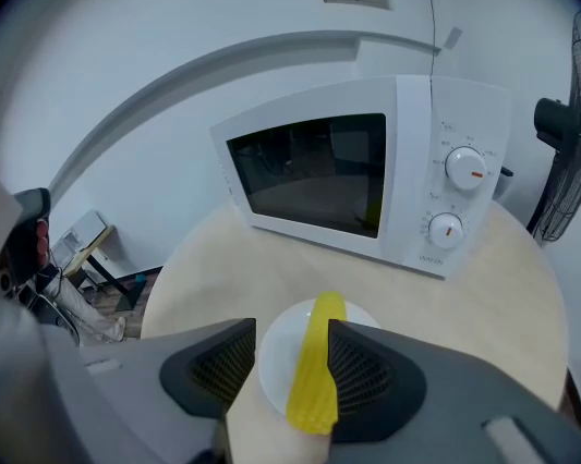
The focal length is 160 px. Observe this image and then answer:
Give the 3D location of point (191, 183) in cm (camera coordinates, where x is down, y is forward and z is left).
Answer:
(-37.5, 112.8, 75.3)

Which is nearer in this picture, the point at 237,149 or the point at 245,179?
the point at 237,149

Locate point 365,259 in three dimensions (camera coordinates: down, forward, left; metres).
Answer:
(0.048, 0.268, -0.131)

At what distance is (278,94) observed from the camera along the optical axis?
869 millimetres

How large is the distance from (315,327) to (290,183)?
0.704 ft

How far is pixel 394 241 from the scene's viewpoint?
0.203 meters

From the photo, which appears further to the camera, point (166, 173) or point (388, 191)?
point (166, 173)

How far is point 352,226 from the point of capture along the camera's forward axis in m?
0.242

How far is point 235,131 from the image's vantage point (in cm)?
25.2

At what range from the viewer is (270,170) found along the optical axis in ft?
0.892

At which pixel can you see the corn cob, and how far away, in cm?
(312, 366), 13.2 cm

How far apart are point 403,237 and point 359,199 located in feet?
0.258

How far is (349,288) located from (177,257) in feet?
1.452

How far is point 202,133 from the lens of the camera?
3.101ft

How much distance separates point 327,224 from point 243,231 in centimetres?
24.6

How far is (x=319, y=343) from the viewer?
5.88 inches

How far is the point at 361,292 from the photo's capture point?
0.729 feet

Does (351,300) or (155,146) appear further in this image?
(155,146)
